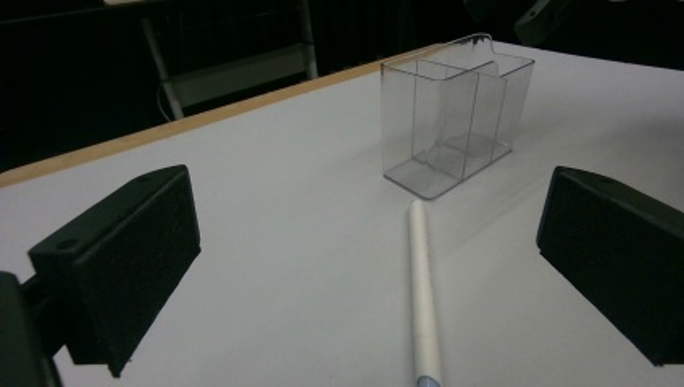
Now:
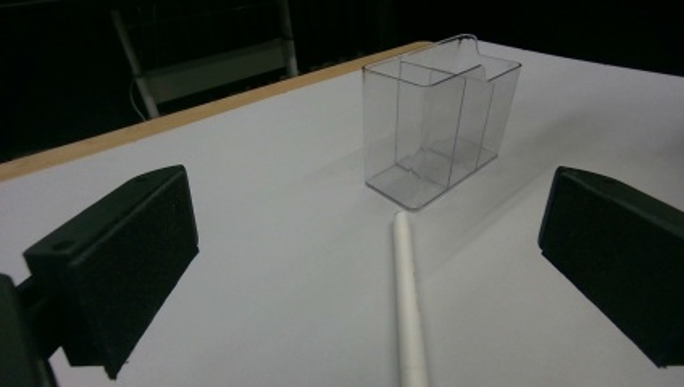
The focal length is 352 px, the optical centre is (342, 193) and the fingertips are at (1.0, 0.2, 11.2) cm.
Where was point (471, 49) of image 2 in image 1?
[486, 47]
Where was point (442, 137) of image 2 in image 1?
[457, 134]
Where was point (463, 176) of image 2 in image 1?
[478, 169]
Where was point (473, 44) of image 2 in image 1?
[487, 43]
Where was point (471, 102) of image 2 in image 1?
[484, 97]
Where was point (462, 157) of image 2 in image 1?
[476, 151]
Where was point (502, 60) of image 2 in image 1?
[515, 57]
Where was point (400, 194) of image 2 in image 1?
[416, 185]
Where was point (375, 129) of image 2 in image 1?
[392, 125]
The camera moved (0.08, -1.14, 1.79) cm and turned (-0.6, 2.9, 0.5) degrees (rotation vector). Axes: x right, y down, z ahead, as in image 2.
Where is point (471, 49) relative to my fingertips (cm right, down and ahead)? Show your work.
In image 1: (486, 47)
Lens distortion: small
Corrected for the turn = (486, 47) rotated by (0.6, -2.9, -0.5) degrees = (465, 44)
Shift in x = 465 − 471 = -6 px, too small to triangulate
Estimated depth ≈ 31.3 cm
Right of the camera ≈ 11.6 cm
Down from the camera ≈ -13.0 cm
From the fingertips = (right, down, depth) − fingertips = (11.6, -13.0, 31.3) − (1.0, 0.2, 11.2) = (10.6, -13.2, 20.1) cm
Between the fingers? no
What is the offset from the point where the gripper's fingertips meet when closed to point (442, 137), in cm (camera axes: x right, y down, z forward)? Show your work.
In image 1: (457, 134)
Lens distortion: small
Corrected for the turn = (457, 134) rotated by (0.6, -2.9, -0.5) degrees = (437, 130)
Shift in y = 130 − 137 = -7 px, too small to triangulate
Estimated depth ≈ 25.6 cm
Right of the camera = (x − centre x) × depth / focal length = (442 − 342) × 25.6 / 352 = 7.3 cm
Down from the camera = (y − centre y) × depth / focal length = (137 − 193) × 25.6 / 352 = -4.1 cm
From the fingertips = (right, down, depth) − fingertips = (7.3, -4.1, 25.6) − (1.0, 0.2, 11.2) = (6.3, -4.3, 14.4) cm
Between the fingers? no
